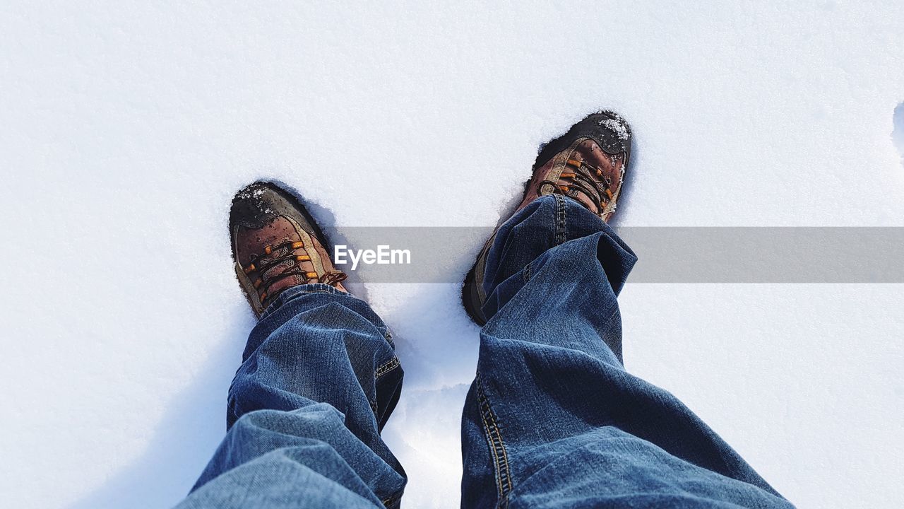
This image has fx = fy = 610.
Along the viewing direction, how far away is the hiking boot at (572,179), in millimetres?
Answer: 695 millimetres
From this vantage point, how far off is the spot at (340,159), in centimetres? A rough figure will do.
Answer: 67 centimetres
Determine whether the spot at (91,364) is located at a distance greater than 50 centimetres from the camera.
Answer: yes
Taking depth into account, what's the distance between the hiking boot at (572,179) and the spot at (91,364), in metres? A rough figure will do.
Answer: 0.56 metres
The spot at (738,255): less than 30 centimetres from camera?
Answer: no
